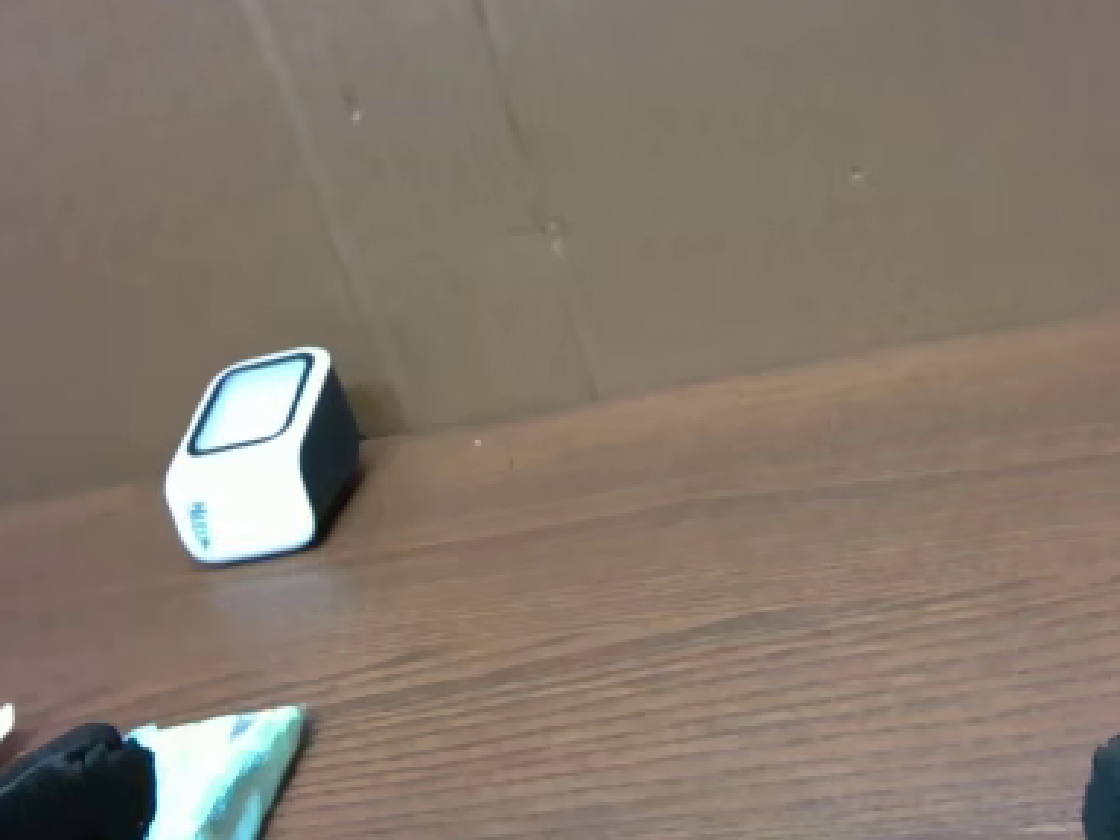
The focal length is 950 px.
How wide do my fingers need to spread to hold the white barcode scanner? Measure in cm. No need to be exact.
Approximately 12 cm.
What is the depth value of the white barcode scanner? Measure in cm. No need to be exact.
Roughly 55 cm from the viewpoint.
